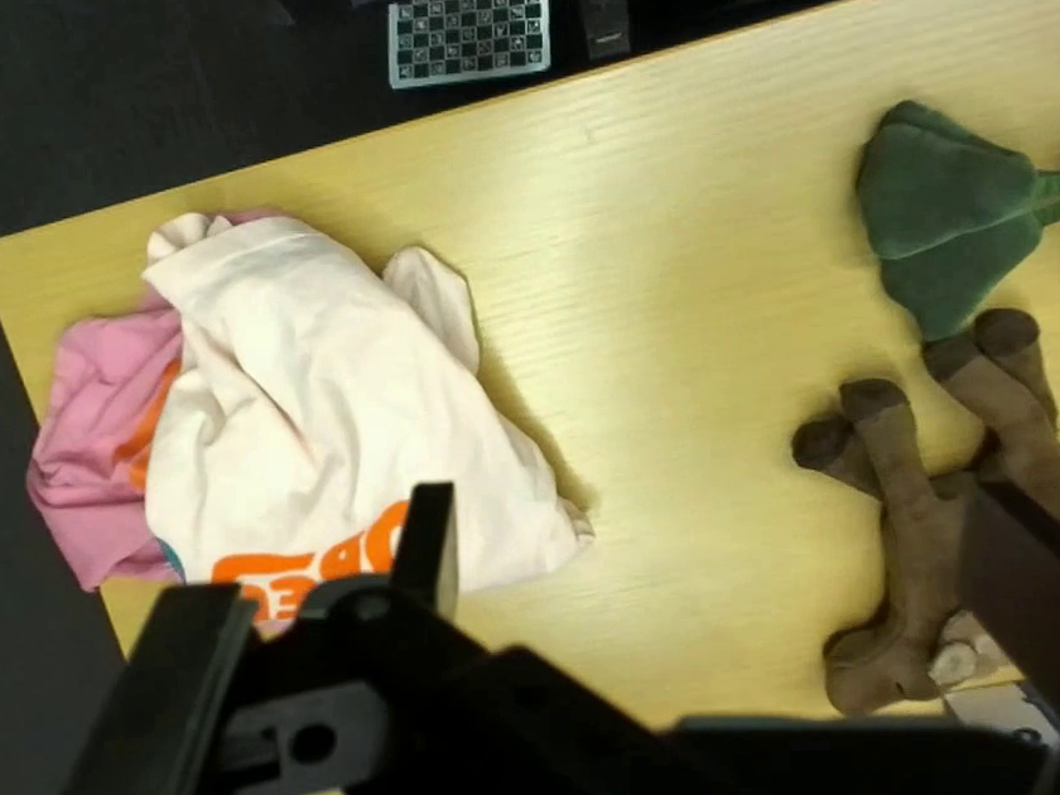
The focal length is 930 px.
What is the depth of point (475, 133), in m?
0.518
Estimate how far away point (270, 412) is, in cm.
50.5
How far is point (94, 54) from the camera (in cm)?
125.5
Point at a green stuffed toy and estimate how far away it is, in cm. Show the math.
Position in the image: (960, 201)
Edges: (902, 102), (1025, 256)
Apparent size = √((1025 - 902)² + (256 - 102)²) = 197 px
Actual size ≈ 10.2 cm
Depth = focal length × actual size / apparent size = 930 × 10.2 / 197 = 48.2 cm
